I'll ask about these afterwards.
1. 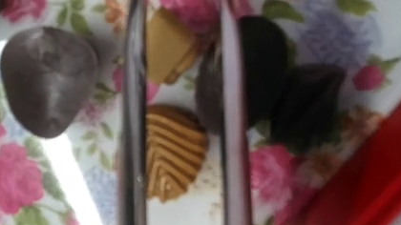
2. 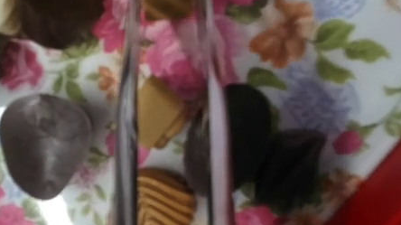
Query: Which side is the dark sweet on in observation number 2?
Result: left
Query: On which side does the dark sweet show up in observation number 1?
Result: left
